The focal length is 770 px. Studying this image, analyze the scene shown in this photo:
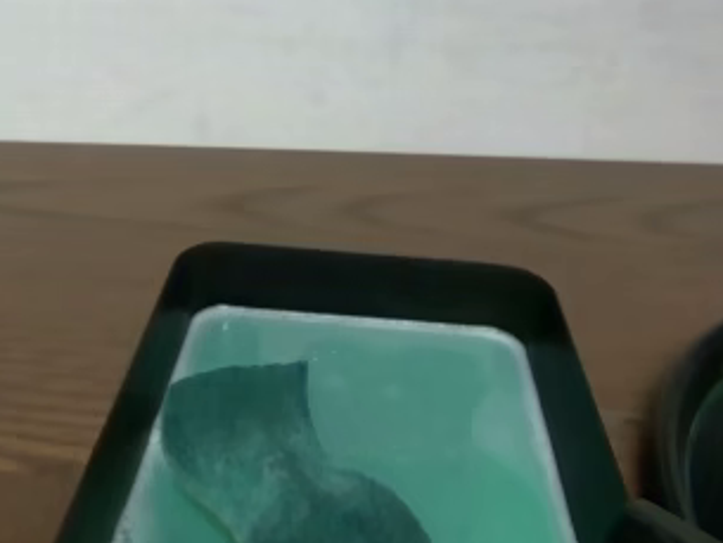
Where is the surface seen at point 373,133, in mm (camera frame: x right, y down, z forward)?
(7, -105, 596)

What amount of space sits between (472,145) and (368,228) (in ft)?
0.484

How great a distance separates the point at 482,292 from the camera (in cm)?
40.1

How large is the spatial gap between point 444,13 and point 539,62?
81mm

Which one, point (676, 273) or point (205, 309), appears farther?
point (676, 273)

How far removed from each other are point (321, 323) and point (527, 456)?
122 millimetres

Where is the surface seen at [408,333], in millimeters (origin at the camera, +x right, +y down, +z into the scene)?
(23, 32, 406)

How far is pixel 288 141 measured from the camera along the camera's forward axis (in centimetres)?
59.2

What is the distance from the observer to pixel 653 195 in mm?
585

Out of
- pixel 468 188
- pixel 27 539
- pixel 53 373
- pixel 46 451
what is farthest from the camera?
pixel 468 188

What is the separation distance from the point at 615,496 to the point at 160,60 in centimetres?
41.7

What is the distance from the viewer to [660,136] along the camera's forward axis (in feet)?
2.044

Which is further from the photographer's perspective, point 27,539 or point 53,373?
point 53,373

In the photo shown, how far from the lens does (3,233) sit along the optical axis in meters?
0.464

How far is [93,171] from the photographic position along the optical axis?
54.6 centimetres

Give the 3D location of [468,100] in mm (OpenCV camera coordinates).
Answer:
(77, -127, 590)

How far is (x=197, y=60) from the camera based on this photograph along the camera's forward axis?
0.549 meters

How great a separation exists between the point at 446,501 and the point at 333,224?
0.765 feet

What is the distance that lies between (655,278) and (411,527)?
282 mm

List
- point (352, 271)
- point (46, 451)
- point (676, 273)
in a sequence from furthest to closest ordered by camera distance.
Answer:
point (676, 273) > point (352, 271) > point (46, 451)

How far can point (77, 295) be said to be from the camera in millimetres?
415

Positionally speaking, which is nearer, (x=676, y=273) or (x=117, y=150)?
(x=676, y=273)

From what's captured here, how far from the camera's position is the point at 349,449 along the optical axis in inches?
13.02
